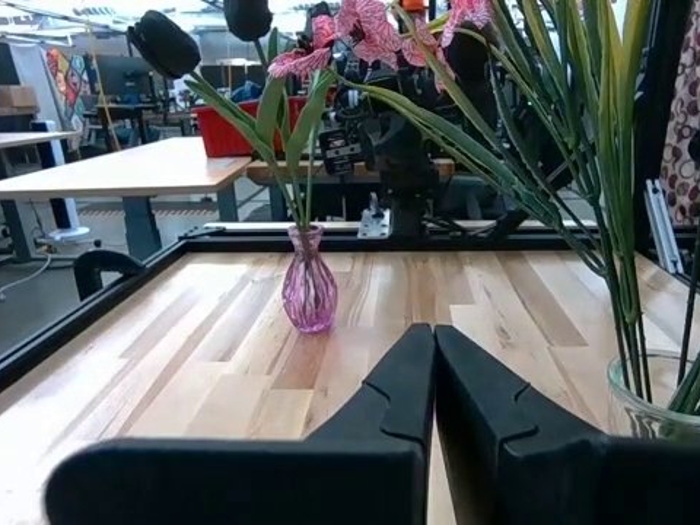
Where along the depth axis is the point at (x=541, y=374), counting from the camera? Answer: 16.4 in from the camera.
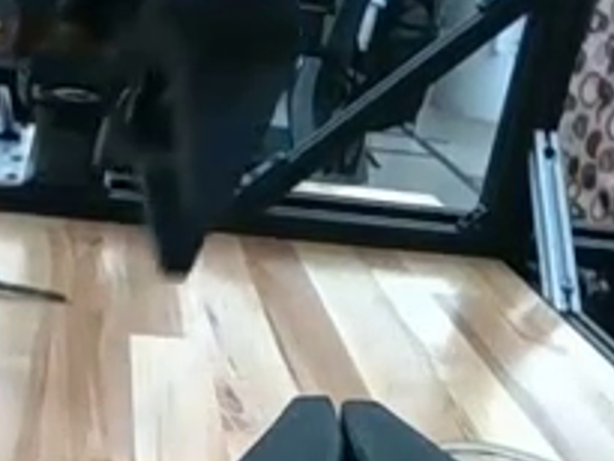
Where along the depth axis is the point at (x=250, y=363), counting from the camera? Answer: 22.0 in from the camera.
